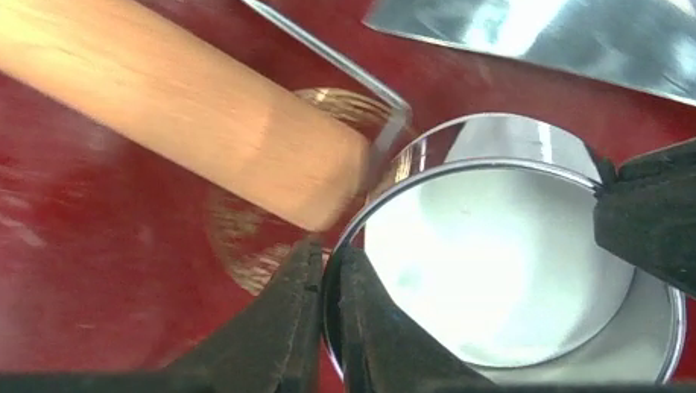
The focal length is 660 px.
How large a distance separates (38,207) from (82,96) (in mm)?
48

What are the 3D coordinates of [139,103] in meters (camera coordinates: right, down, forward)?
(-0.049, -0.022, 0.152)

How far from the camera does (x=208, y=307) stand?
202 millimetres

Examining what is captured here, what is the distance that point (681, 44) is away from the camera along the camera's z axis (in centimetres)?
19.0

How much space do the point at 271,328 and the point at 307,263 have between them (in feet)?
0.115

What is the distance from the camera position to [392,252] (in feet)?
0.497

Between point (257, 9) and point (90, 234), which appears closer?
point (257, 9)

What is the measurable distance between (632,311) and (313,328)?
7.9cm

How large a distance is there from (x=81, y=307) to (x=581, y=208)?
142mm

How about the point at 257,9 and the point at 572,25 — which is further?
the point at 572,25

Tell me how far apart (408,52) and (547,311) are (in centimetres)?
8.5

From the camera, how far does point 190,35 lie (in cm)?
16.2

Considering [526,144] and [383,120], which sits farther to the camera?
[383,120]

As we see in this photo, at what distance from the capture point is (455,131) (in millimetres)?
144

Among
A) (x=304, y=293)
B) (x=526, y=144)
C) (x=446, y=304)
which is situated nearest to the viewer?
(x=304, y=293)

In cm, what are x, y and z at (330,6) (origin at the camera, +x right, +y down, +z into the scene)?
(-0.5, -5.4, 18.5)

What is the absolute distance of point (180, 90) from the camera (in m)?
0.153

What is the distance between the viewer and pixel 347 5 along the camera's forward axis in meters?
0.186

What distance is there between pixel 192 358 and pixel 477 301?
88mm

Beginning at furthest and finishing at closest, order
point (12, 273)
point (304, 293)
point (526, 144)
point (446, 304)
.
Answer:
point (12, 273) → point (446, 304) → point (526, 144) → point (304, 293)

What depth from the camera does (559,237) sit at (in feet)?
0.486

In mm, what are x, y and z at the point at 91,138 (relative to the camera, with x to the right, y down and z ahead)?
(-71, -16, 181)

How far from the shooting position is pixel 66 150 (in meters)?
0.180
